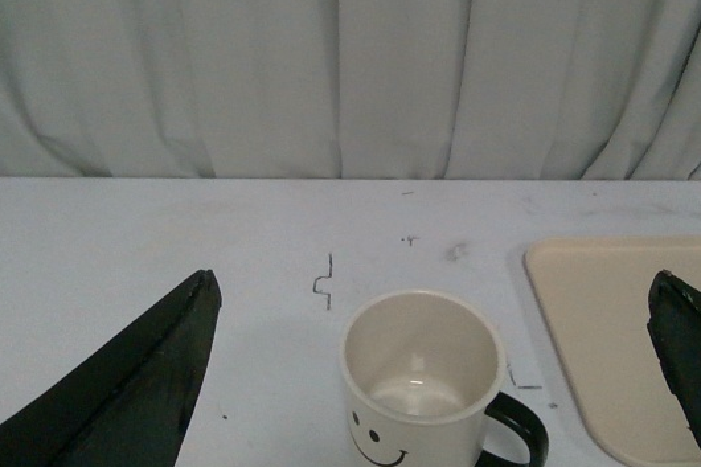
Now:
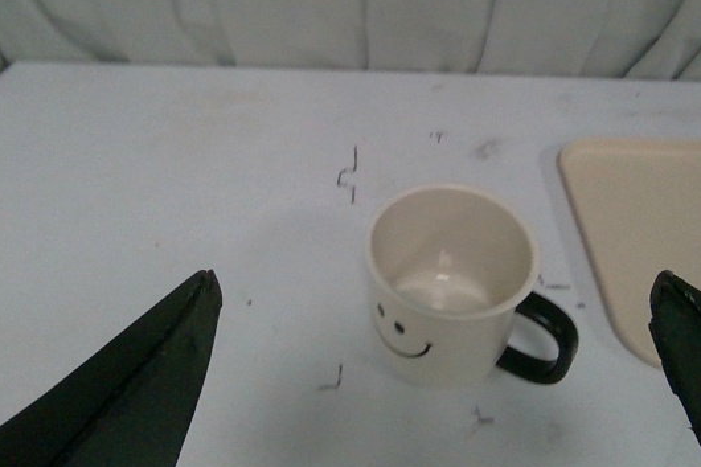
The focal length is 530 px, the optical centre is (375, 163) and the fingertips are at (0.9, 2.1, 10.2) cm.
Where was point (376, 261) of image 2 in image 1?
[350, 368]
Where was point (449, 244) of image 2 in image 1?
[420, 348]
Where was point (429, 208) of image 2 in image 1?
[399, 314]
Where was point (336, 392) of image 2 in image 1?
out of view
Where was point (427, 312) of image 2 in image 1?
[402, 419]
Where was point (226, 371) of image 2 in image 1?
out of view
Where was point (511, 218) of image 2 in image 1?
[478, 320]
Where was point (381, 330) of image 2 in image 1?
[356, 439]
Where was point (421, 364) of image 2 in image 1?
out of view
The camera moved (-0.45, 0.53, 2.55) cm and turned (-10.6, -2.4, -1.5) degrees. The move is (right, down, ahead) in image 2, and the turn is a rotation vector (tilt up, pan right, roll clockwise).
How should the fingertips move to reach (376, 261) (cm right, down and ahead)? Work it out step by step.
Match in image 1: (350, 368)
Lens distortion: small
Corrected for the turn = (350, 368) rotated by (10.6, 2.4, 1.5) degrees = (369, 261)
Disparity in x = 369 − 376 = -7 px, too small to triangulate
Depth by eye ≈ 29.9 cm
Right of the camera = (x − centre x) × depth / focal length = (376 − 375) × 29.9 / 530 = 0.1 cm
Down from the camera = (y − centre y) × depth / focal length = (261 − 163) × 29.9 / 530 = 5.5 cm
Offset = (right, down, depth) − fingertips = (0.1, 5.5, 29.9) − (0.9, 2.1, 10.2) = (-0.8, 3.4, 19.7) cm
Between the fingers? no
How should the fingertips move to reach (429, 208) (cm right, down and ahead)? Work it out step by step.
Match in image 1: (399, 314)
Lens distortion: small
Corrected for the turn = (399, 314) rotated by (10.6, 2.4, 1.5) degrees = (418, 213)
Disparity in x = 418 − 429 = -11 px
Pixels from centre = 418 − 375 = 43 px
Depth = (focal length × move right − pixels from centre × move ahead) / disparity = (530 × (-0.45) − 43 × 2.55) / (-11) = (-238.5 − 109.65) / (-11) = -348.15 / (-11) = 31.6 cm
Right of the camera = (x − centre x) × depth / focal length = (429 − 375) × 31.6 / 530 = 3.2 cm
Down from the camera = (y − centre y) × depth / focal length = (208 − 163) × 31.6 / 530 = 2.7 cm
Offset = (right, down, depth) − fingertips = (3.2, 2.7, 31.6) − (0.9, 2.1, 10.2) = (2.3, 0.6, 21.4) cm
Between the fingers? no
